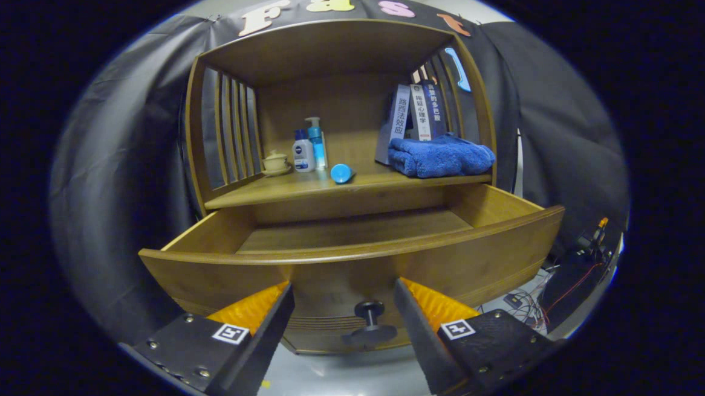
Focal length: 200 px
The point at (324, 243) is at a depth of 14.0 inches.
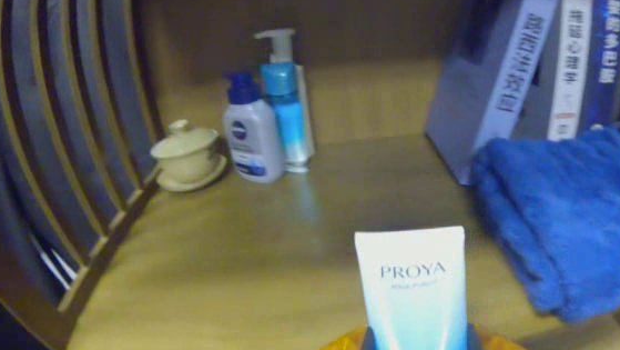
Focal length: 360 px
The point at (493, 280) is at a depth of 8.7 inches.
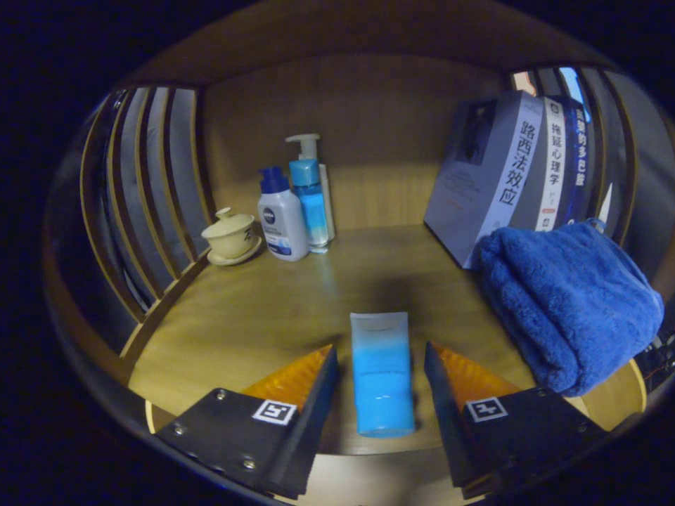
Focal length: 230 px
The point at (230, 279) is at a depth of 11.2 inches.
